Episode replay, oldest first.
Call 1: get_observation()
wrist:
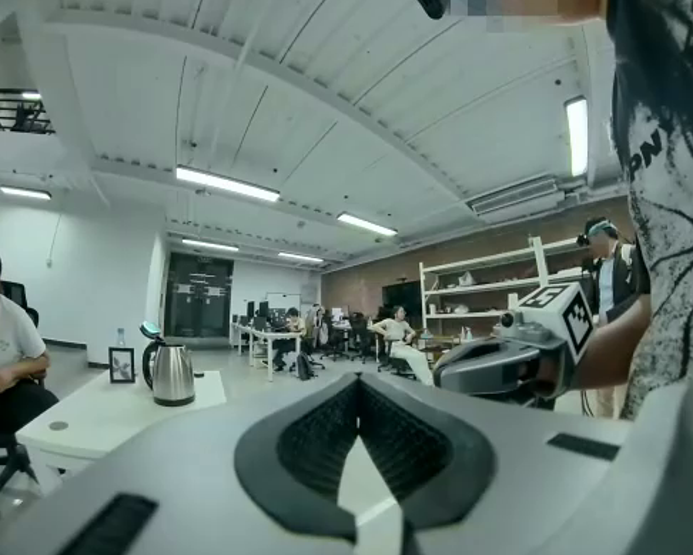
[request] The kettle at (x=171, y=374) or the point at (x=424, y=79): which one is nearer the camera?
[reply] the kettle at (x=171, y=374)
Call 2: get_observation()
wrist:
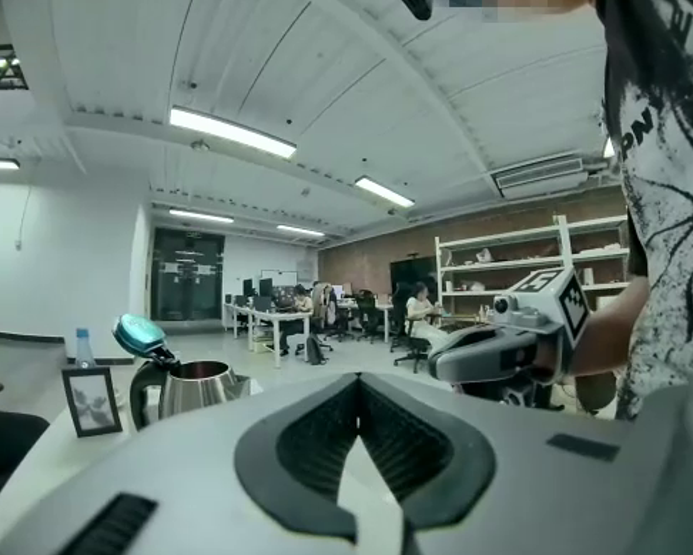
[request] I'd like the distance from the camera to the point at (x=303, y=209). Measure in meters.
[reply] 4.55m
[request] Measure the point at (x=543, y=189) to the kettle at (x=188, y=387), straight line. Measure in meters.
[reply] 4.36m
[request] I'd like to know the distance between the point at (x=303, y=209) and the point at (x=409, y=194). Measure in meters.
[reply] 2.28m
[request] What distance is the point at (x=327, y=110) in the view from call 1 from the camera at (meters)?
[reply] 1.51m
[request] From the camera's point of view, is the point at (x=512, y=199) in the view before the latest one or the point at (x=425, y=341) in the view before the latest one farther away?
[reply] the point at (x=425, y=341) in the view before the latest one
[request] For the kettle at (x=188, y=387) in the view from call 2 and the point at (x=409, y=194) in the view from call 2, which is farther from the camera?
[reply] the point at (x=409, y=194) in the view from call 2
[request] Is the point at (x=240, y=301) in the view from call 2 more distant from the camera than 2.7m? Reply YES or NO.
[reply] YES
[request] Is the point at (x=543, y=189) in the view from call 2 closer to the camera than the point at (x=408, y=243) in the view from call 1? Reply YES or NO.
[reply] YES
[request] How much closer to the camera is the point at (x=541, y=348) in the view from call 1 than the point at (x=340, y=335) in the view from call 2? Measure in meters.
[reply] 4.80m
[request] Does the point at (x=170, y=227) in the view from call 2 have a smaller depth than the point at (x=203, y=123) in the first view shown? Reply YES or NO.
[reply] NO
